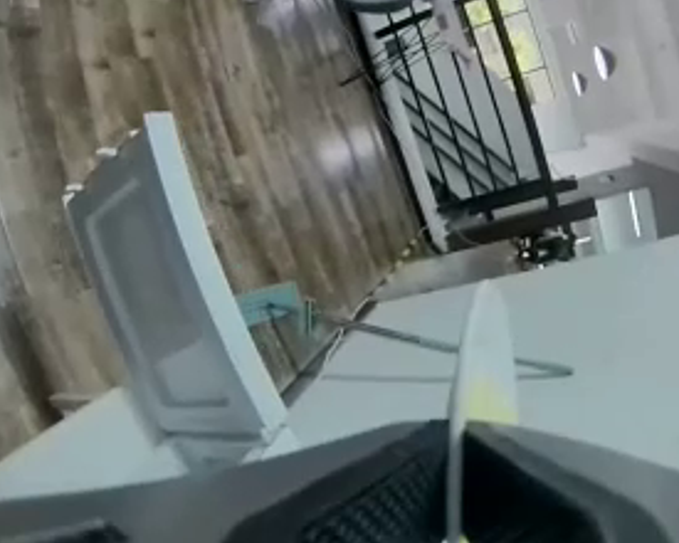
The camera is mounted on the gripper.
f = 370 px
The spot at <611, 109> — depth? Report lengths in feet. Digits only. 13.0
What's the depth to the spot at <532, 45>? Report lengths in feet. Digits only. 13.8
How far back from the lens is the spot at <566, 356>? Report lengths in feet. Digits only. 2.6
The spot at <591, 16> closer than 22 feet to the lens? Yep.
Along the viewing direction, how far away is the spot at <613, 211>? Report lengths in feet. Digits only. 12.4
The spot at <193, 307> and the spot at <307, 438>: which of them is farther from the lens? spot at <307, 438>
